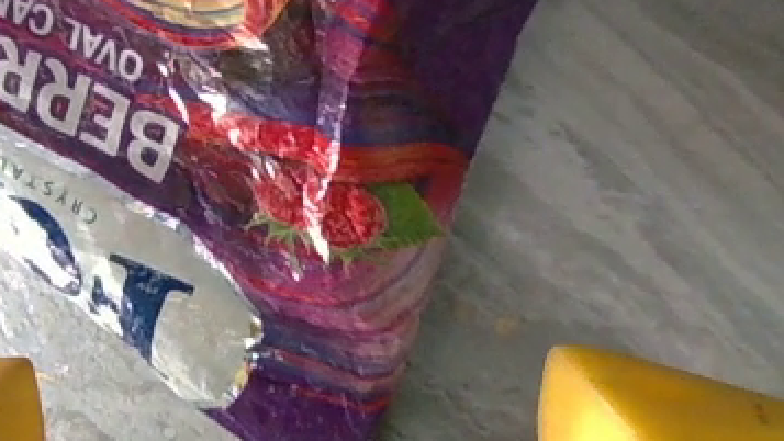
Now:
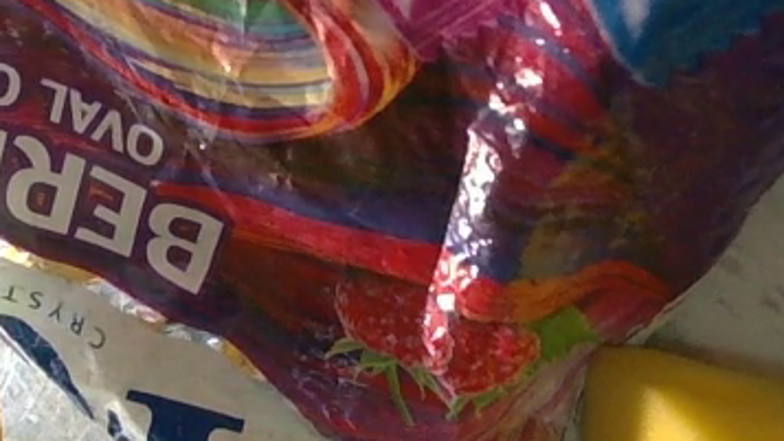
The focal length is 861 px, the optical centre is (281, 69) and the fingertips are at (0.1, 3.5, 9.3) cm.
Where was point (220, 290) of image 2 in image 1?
[177, 181]
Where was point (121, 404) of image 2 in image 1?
[105, 264]
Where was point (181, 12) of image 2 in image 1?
out of view
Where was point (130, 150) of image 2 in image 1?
[120, 69]
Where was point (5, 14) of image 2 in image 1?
out of view
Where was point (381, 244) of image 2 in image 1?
[278, 131]
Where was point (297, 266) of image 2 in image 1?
[227, 157]
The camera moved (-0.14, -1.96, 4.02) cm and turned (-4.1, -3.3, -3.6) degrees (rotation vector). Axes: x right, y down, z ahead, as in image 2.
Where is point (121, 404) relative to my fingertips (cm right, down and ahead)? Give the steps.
Same point in image 1: (105, 264)
Lens distortion: small
Without the rotation = (105, 264) rotated by (4.1, 3.3, 3.6) degrees = (148, 189)
Parallax in y = 189 − 404 = -215 px
Pixels from centre = 189 − 69 = 120 px
Depth = (focal length × move down − pixels from centre × move ahead) / parallax = (861 × (-1.96) − 120 × 4.02) / (-215) = (-1687.56 − 482.4) / (-215) = -2169.96 / (-215) = 10.1 cm
Right of the camera = (x − centre x) × depth / focal length = (121 − 281) × 10.1 / 861 = -1.9 cm
Down from the camera = (y − centre y) × depth / focal length = (404 − 69) × 10.1 / 861 = 3.9 cm
From the fingertips = (right, down, depth) − fingertips = (-1.9, 3.9, 10.1) − (0.1, 3.5, 9.3) = (-2.0, 0.4, 0.8) cm
Between the fingers? maybe
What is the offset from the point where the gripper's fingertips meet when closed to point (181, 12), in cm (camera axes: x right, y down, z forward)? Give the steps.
Same point in image 1: out of view, so can't triangulate
Estimated depth ≈ 7.4 cm
Right of the camera = (x − centre x) × depth / focal length = (181 − 281) × 7.4 / 861 = -0.9 cm
Down from the camera = (y − centre y) × depth / focal length = (12 − 69) × 7.4 / 861 = -0.5 cm
From the fingertips = (right, down, depth) − fingertips = (-0.9, -0.5, 7.4) − (0.1, 3.5, 9.3) = (-1.0, -4.0, -1.9) cm
Between the fingers? no
